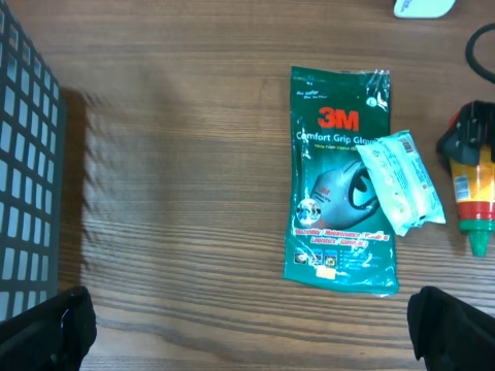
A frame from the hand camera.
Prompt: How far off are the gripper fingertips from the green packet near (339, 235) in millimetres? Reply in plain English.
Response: Measured at the fingertips, my distance to the green packet near (339, 235) is 324 mm.

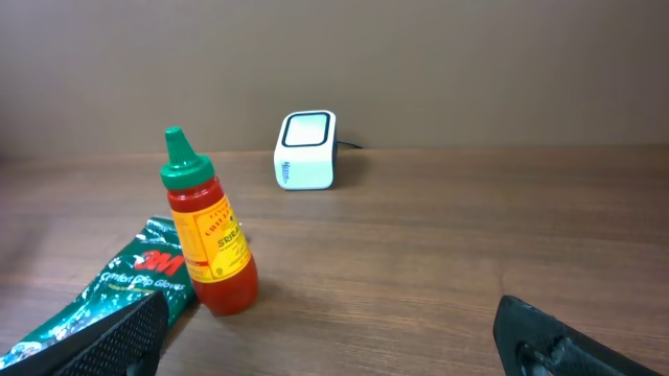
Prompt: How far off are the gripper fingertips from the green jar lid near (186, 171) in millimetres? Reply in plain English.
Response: Measured at the fingertips, my distance to the green jar lid near (186, 171) is 207 mm.

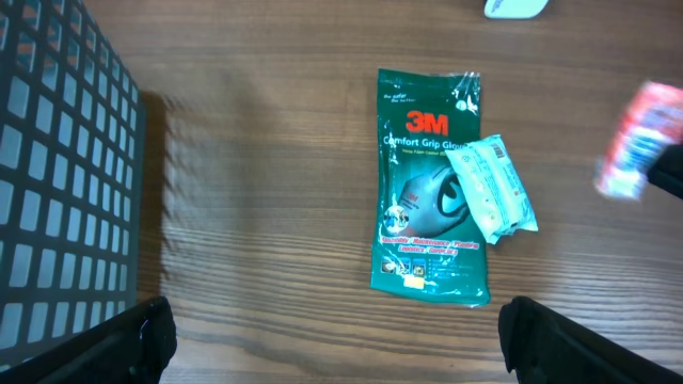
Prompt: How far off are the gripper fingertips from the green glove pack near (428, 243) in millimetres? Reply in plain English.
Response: Measured at the fingertips, my distance to the green glove pack near (428, 243) is 321 mm.

